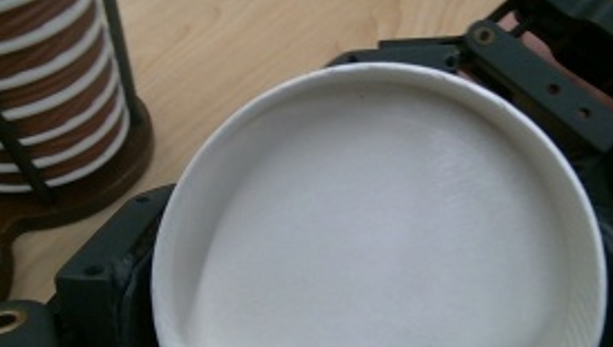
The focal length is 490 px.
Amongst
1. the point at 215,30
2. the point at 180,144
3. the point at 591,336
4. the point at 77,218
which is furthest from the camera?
the point at 215,30

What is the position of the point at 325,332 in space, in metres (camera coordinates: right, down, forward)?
(0.003, 0.026, 0.078)

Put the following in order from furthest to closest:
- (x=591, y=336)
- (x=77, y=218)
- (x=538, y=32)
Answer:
(x=77, y=218)
(x=538, y=32)
(x=591, y=336)

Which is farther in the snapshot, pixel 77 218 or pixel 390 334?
pixel 77 218

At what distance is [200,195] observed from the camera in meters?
0.078

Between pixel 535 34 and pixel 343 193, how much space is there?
0.093 metres

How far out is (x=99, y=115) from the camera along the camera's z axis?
221 mm

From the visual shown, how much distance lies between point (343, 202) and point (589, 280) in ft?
0.126

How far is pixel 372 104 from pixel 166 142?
0.705 ft

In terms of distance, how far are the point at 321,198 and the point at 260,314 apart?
22 millimetres

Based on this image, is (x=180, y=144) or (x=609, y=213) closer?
(x=609, y=213)

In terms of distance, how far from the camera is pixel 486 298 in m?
0.075

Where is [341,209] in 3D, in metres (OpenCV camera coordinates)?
(0.006, 0.006, 0.079)

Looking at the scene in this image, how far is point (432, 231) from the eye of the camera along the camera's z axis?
7.7 centimetres

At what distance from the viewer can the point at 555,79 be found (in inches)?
4.98

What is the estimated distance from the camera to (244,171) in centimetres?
8.0

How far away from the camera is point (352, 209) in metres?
0.079

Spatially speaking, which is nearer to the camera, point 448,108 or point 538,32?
point 448,108

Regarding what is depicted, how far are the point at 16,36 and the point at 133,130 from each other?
91 millimetres

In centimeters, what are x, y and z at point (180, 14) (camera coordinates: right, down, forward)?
(-9.3, -11.6, 36.4)

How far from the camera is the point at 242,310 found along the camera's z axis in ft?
0.260

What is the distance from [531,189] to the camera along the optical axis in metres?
0.075

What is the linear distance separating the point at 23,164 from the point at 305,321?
0.173 m
